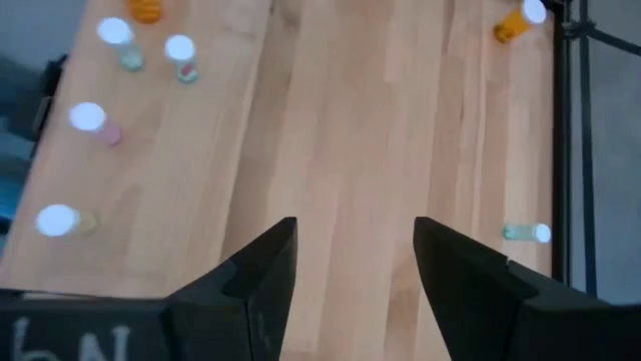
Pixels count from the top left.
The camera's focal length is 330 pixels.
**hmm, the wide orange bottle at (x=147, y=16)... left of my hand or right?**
left

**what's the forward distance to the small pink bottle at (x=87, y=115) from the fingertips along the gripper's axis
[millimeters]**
191 mm

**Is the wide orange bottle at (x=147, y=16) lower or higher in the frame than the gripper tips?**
higher

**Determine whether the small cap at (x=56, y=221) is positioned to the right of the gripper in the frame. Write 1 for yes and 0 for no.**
0

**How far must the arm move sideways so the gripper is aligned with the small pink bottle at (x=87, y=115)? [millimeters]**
left by 220 mm

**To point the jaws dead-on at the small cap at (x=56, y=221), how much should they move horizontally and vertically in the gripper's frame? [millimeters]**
left by 231 mm, down by 72 mm

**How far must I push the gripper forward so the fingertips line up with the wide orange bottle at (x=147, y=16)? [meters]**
0.31 m

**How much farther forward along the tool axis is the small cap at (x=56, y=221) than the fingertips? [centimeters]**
14 cm

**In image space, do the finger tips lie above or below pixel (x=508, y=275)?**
above

